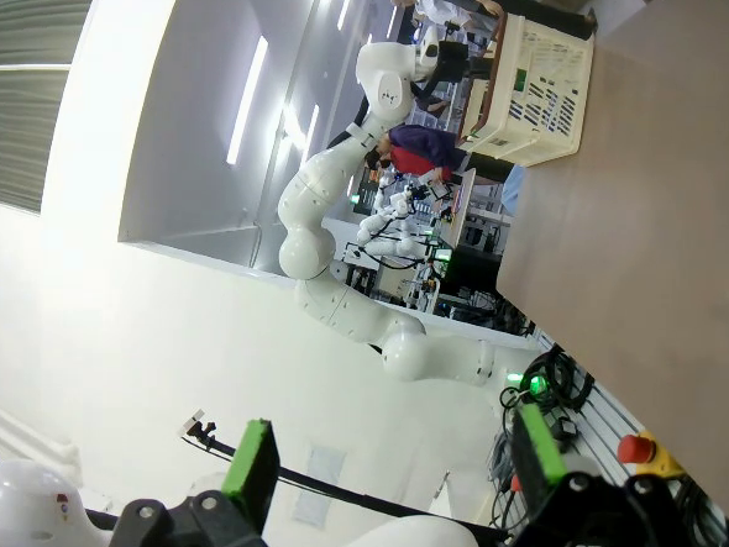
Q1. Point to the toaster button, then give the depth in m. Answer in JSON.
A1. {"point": null, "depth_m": null}

Q2. The point at (x=686, y=166) to the point at (x=67, y=264), how far (m)? Answer in JSON.
A2. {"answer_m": 2.75}

Q3. Camera distance of the point at (x=361, y=401) (m)? Answer in JSON.
A3. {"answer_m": 1.88}

